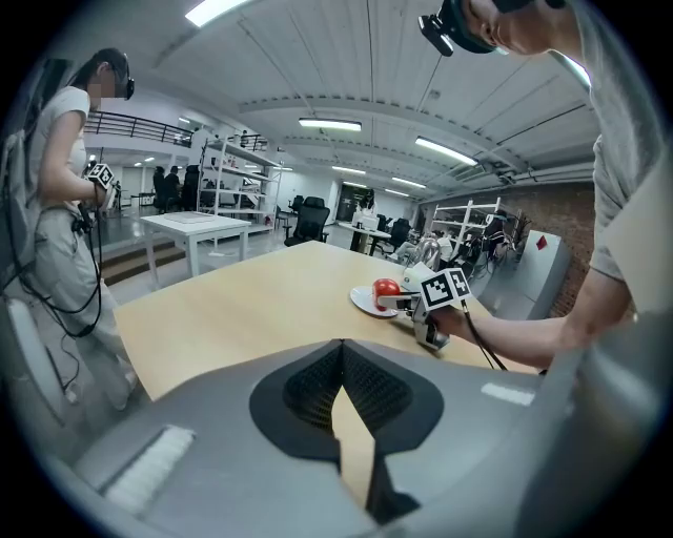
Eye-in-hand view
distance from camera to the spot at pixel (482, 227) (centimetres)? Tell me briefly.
Approximately 245 cm.
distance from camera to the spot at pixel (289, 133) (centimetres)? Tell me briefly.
Approximately 354 cm.
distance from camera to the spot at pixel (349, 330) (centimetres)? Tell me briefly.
Approximately 33 cm.
